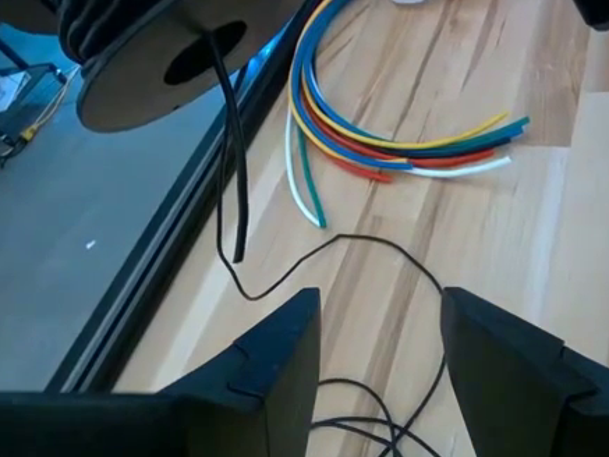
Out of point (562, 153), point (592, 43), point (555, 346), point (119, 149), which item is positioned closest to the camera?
point (555, 346)

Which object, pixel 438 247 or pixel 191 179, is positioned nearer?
pixel 438 247

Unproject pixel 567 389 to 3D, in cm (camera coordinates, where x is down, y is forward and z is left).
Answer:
(2.1, 5.6, -3.4)

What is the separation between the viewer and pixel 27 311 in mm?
1753

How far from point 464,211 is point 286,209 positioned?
0.461 ft

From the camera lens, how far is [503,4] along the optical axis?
40.1 centimetres

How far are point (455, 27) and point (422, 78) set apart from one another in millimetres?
69

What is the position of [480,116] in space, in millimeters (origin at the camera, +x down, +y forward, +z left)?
(-86, 341, -135)

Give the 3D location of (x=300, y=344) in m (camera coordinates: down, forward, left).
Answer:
(0.020, 0.077, 0.001)

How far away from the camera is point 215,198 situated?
0.407 meters

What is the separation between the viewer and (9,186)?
2.403 meters

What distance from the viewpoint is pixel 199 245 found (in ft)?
1.259

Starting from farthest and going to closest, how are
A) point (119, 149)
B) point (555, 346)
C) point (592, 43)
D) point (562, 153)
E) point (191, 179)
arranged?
point (119, 149)
point (191, 179)
point (592, 43)
point (562, 153)
point (555, 346)

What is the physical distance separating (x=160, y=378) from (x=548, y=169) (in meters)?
0.305

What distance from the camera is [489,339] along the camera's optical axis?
74 mm

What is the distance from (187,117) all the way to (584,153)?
6.531ft

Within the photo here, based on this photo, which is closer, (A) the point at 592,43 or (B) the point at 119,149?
(A) the point at 592,43

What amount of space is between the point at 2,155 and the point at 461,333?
3100mm

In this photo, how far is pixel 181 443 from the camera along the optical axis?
0.036m

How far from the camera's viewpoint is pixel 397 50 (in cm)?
42.5

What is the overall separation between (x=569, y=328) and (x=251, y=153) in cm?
29.7

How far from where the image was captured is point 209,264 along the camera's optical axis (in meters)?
0.368

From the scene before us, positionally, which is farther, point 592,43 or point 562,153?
point 592,43
